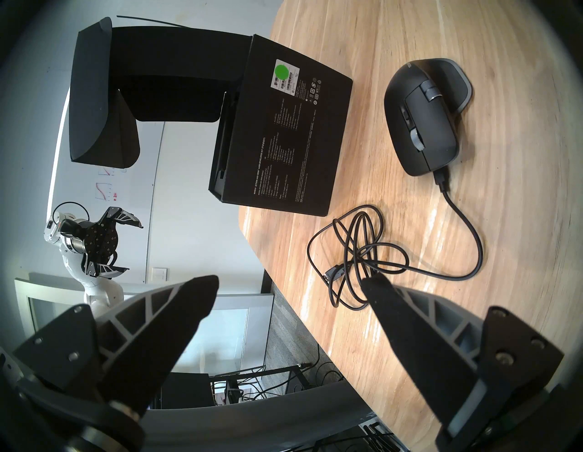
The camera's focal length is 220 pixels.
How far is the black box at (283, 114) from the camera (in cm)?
28.5
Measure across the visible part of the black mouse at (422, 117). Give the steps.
Physical size: about 6.4 cm
Edges: (386, 122), (460, 112)
Size in pixels = sqrt((460 - 386)^2 + (122 - 112)^2) = 75 px
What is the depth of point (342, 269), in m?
0.28
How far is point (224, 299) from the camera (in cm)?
209.9
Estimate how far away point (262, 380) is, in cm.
227.3
